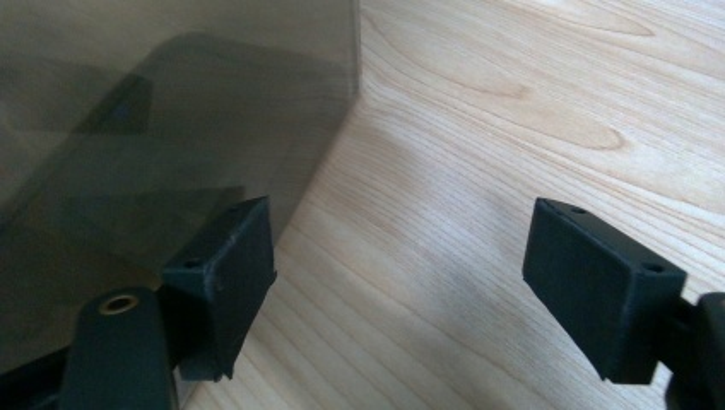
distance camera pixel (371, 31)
18.7 cm
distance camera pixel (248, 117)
17.0 cm
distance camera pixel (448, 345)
11.5 cm
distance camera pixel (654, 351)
6.7 cm
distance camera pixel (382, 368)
11.4 cm
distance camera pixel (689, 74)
15.2 cm
